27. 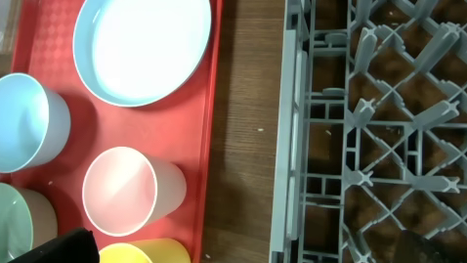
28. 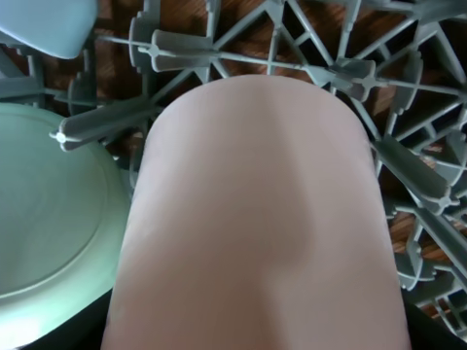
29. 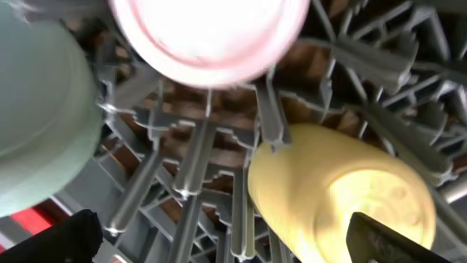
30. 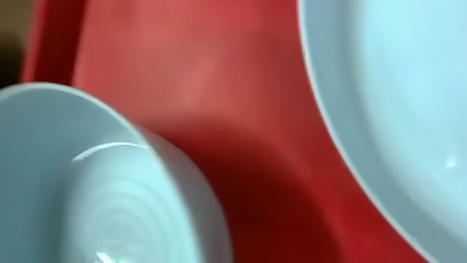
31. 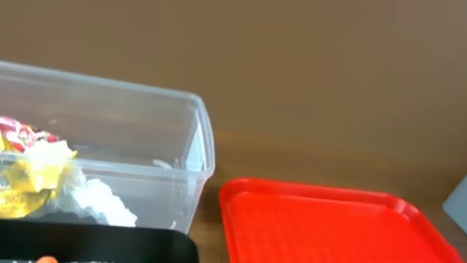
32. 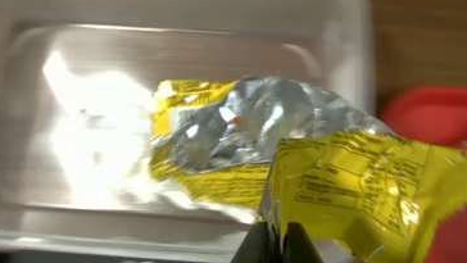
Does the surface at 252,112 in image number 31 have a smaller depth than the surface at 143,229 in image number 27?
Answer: No
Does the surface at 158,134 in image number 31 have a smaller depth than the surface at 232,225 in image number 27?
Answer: No
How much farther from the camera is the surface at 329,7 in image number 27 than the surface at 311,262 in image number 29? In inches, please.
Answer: 7.7
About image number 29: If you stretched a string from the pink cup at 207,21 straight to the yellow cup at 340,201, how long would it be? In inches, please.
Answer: 3.7
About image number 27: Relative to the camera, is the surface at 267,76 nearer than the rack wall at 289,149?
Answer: No
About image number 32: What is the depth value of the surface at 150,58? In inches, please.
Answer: 14.6
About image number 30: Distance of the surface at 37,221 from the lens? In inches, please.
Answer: 5.9
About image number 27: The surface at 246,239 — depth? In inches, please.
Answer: 12.7
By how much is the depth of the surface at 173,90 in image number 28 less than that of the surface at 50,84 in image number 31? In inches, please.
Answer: 10.1
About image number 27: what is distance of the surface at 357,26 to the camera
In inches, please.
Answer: 12.1
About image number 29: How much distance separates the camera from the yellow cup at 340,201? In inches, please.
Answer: 4.7
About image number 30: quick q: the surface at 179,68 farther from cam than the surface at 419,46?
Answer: Yes
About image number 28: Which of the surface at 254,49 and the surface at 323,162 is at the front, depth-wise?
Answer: surface at 323,162
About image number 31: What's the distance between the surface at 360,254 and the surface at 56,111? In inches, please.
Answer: 16.1
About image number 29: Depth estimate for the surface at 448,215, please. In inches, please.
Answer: 6.1
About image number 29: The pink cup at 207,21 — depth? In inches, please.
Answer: 2.9
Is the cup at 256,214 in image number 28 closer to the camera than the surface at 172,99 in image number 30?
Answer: Yes
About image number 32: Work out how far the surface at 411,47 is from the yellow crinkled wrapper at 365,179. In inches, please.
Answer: 10.9
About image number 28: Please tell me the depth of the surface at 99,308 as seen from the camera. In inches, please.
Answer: 2.8
